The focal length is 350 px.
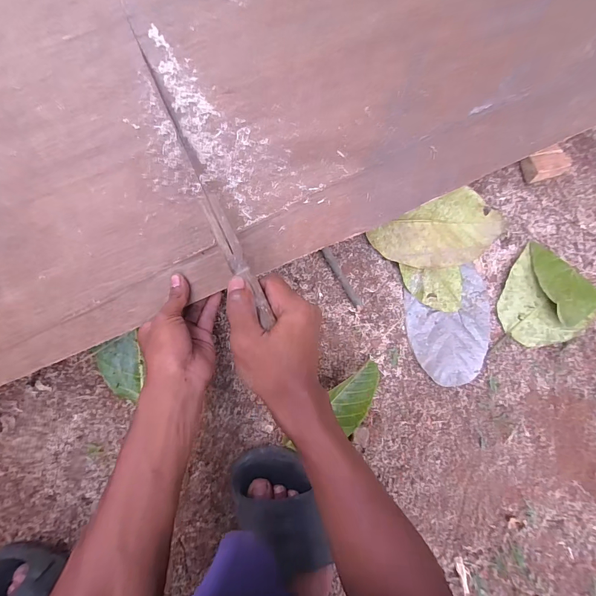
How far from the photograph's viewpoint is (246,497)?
0.433m

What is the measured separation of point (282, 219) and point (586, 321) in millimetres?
442

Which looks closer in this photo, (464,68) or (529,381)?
(464,68)

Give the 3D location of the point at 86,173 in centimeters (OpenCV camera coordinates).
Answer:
(-22.7, -13.4, 37.9)

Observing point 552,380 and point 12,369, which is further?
point 552,380

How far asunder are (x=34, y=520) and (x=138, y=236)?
1.302 feet

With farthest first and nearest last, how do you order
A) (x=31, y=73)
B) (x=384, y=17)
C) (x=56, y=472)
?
1. (x=56, y=472)
2. (x=384, y=17)
3. (x=31, y=73)

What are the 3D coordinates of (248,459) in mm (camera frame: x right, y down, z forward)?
(-61, 199, 433)

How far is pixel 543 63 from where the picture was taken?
1.455 feet

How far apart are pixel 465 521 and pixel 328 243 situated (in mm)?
432

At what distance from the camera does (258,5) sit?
1.248ft

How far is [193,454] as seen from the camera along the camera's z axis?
1.530ft

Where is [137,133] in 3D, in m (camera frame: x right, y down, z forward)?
(-0.174, -0.178, 0.381)

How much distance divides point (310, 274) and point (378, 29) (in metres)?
0.292

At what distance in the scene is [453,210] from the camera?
1.543 ft

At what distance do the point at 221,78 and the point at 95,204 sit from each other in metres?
0.195

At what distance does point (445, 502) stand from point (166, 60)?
25.65 inches

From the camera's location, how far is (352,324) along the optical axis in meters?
0.481

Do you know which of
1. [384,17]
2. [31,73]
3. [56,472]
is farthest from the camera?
[56,472]

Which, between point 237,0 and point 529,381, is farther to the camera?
point 529,381

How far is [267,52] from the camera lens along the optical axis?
1.272 feet

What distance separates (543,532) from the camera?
497 millimetres

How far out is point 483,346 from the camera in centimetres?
48.2
